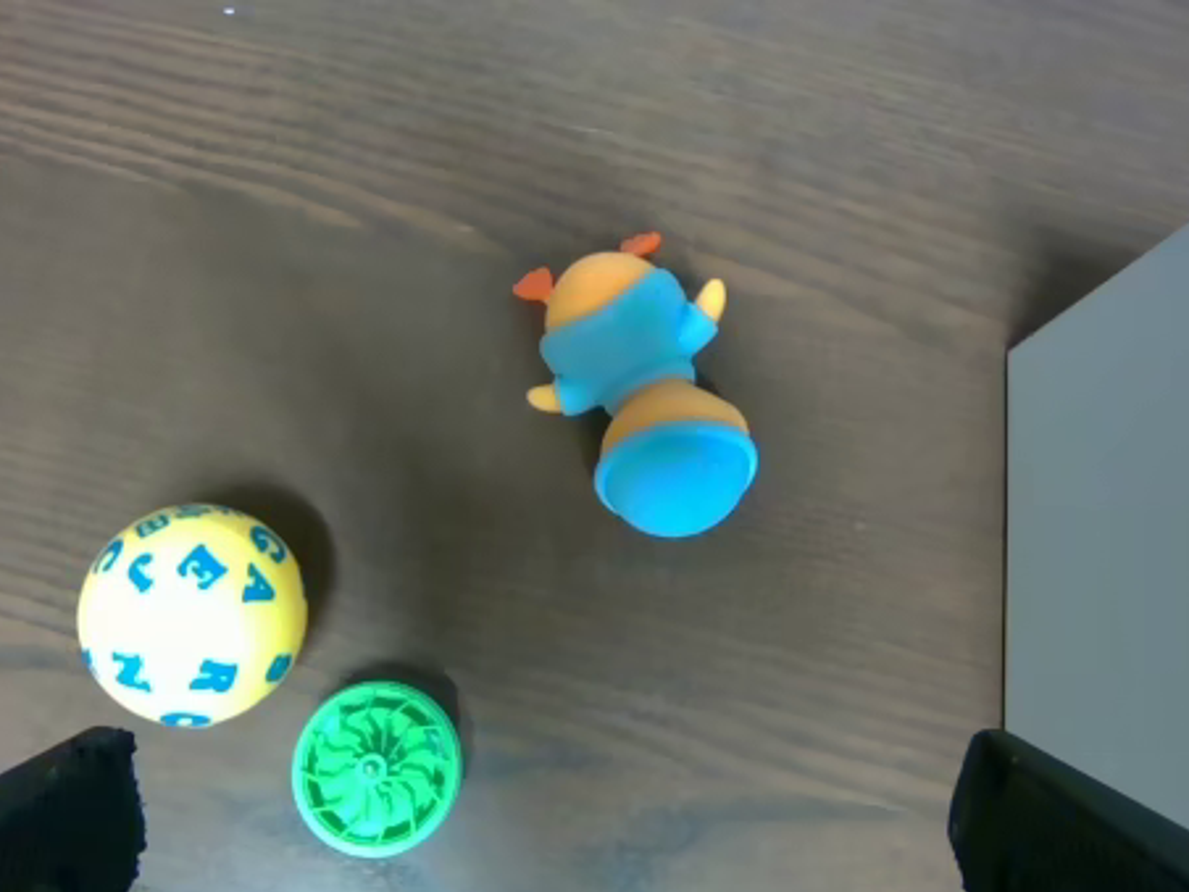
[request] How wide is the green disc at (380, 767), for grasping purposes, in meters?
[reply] ~0.051 meters
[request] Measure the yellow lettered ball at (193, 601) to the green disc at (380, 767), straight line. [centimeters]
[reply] ~7.5 centimeters
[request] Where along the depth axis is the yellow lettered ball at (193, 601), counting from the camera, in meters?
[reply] ~0.235 meters
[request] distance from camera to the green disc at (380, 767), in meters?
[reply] ~0.258 meters
